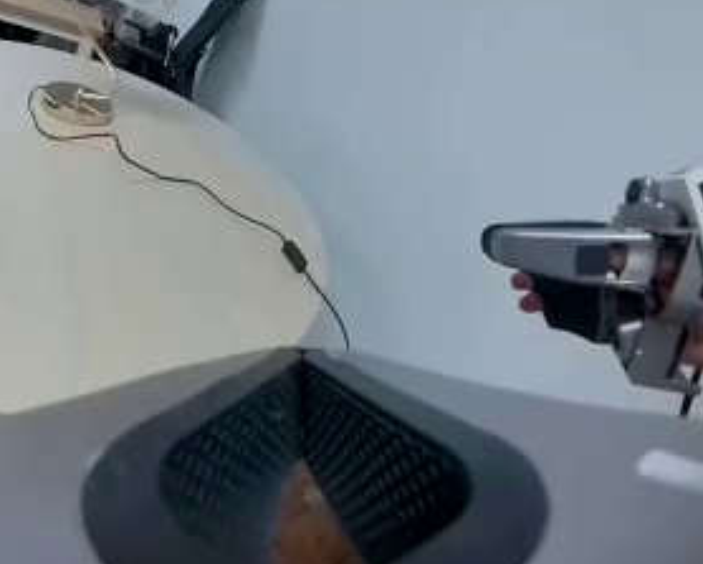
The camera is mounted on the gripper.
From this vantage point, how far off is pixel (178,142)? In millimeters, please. Approximately 729 mm.
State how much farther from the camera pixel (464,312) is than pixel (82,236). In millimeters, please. Approximately 568 mm.
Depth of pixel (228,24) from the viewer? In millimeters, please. Approximately 1655 mm.
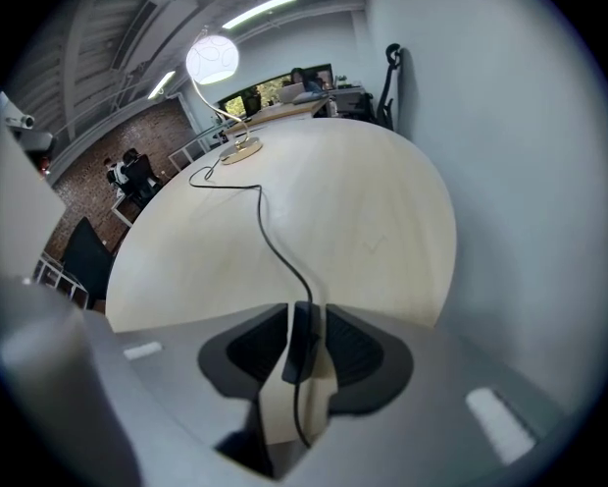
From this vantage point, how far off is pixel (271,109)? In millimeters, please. Approximately 1170 mm.
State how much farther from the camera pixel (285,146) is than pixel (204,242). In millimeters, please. Approximately 158 mm.
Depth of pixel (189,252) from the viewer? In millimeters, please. Approximately 207 mm.
